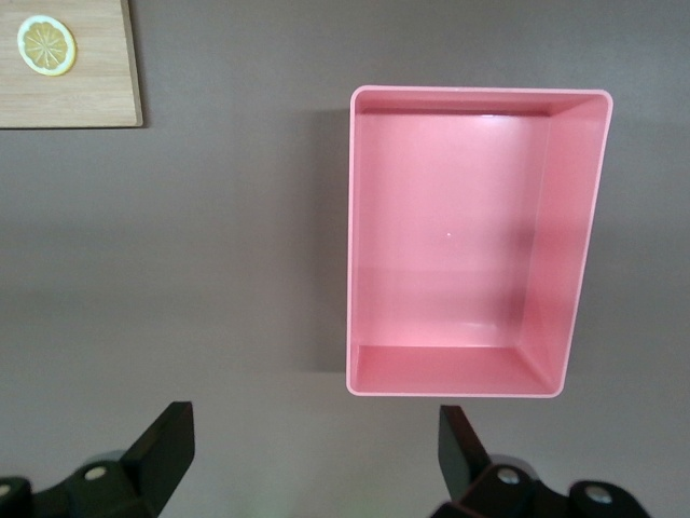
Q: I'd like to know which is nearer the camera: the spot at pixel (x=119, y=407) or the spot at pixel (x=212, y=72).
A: Should be the spot at pixel (x=212, y=72).
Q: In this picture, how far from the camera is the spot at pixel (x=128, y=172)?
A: Around 497 mm.
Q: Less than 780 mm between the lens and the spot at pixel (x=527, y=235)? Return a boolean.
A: true
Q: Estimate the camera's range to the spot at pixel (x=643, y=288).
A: 533 mm from the camera.
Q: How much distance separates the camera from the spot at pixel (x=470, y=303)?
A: Roughly 541 mm.
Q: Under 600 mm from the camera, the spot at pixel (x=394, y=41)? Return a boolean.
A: true
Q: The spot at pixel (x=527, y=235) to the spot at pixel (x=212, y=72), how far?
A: They're about 419 mm apart.
